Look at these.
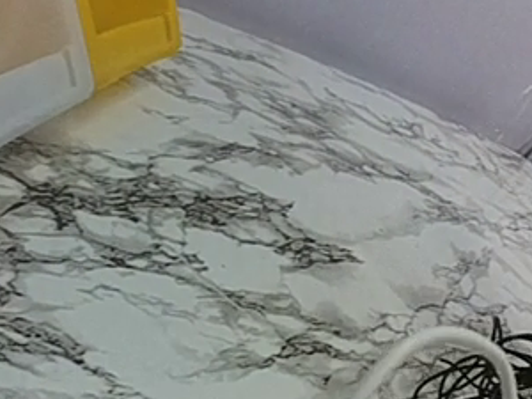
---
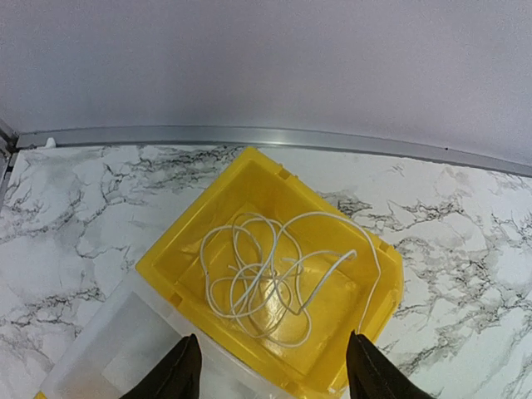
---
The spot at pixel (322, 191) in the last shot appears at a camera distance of 28.6 cm.
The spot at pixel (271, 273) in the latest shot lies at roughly 24.2 cm from the camera.
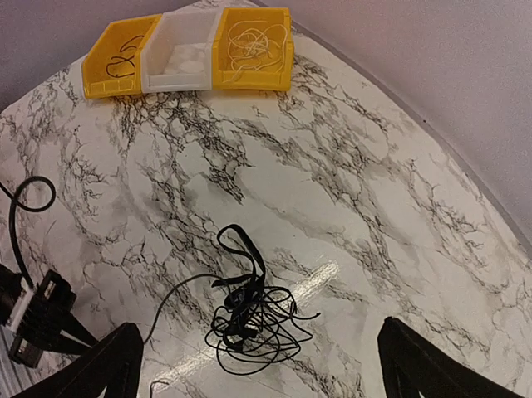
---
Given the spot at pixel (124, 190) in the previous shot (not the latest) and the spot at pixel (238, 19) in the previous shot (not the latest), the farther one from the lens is the spot at pixel (124, 190) in the previous shot (not the latest).
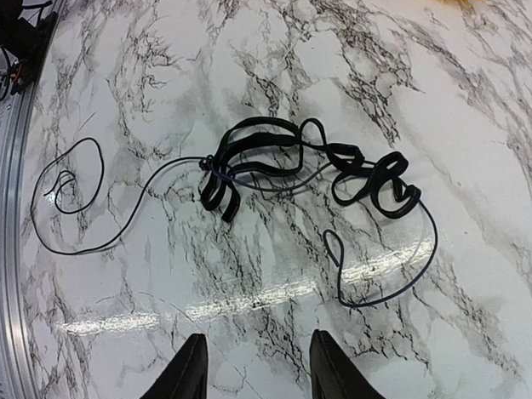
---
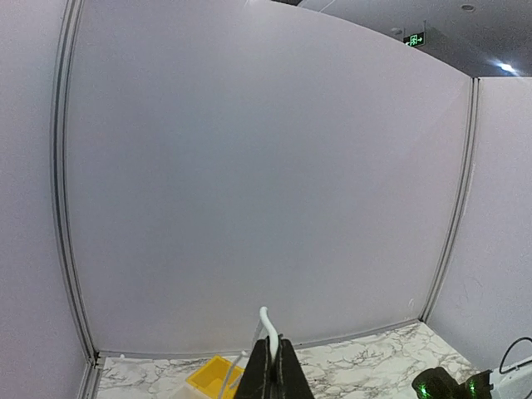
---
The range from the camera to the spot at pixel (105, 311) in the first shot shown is 23.8 cm.
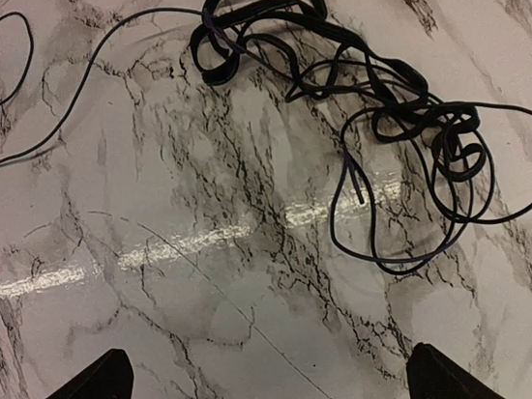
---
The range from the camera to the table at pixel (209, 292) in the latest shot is 15.5 cm.
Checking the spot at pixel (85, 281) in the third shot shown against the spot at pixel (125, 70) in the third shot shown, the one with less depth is the spot at pixel (85, 281) in the third shot shown.
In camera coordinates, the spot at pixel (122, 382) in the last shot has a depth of 8.6 cm.
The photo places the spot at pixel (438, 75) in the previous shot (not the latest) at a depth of 70.9 cm.
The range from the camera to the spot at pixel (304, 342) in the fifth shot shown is 81.2 cm.
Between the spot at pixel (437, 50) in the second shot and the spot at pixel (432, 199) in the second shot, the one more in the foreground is the spot at pixel (437, 50) in the second shot.
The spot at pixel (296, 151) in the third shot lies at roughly 39.8 cm from the camera.
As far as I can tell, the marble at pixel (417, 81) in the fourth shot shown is 19.9 cm from the camera.
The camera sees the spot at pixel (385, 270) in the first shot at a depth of 38.2 cm.
